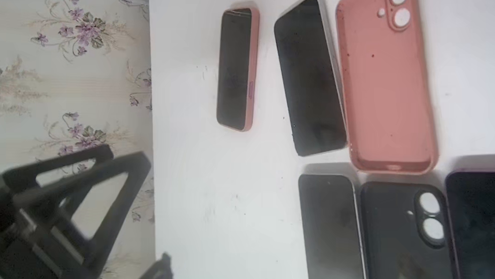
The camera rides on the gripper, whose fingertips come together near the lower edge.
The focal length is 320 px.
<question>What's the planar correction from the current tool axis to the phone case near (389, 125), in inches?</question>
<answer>right 3.6 inches and down 2.0 inches</answer>
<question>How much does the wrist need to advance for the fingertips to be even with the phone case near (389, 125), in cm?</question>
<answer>16.7 centimeters</answer>
